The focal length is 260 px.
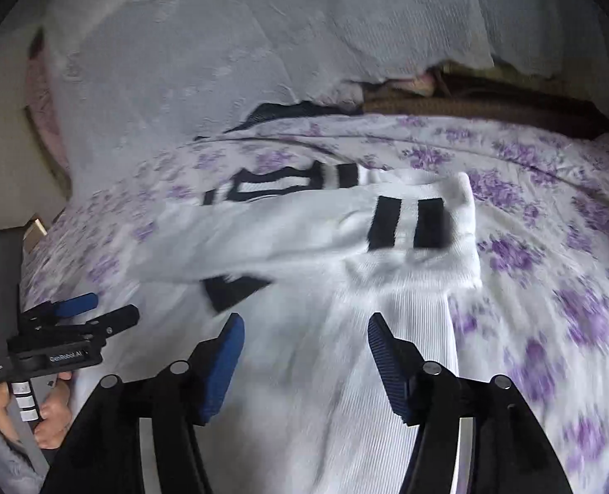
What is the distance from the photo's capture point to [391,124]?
0.324 m

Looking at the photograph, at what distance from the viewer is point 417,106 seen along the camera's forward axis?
0.435 metres

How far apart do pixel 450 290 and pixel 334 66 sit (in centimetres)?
51.6

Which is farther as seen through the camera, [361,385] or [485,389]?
[361,385]

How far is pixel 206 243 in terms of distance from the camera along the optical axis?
251mm

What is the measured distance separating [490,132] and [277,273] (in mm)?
337

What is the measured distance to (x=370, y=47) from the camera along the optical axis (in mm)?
384

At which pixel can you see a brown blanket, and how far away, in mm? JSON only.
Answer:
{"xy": [472, 103], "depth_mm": 385}

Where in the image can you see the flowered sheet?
(555, 240)

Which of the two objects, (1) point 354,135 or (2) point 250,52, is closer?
(1) point 354,135

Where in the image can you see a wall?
(2, 157)

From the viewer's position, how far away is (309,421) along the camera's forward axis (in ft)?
0.378

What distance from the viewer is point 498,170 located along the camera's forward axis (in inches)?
9.00

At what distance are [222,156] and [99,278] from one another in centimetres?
31.3

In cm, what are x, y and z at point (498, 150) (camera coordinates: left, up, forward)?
(-24.0, 12.1, 23.1)

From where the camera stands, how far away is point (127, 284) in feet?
0.811

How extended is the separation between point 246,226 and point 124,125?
0.761m

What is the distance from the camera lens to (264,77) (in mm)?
516

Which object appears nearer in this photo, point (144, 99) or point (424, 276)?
point (424, 276)

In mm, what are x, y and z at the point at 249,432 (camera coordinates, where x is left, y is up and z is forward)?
(32, -105, 114)
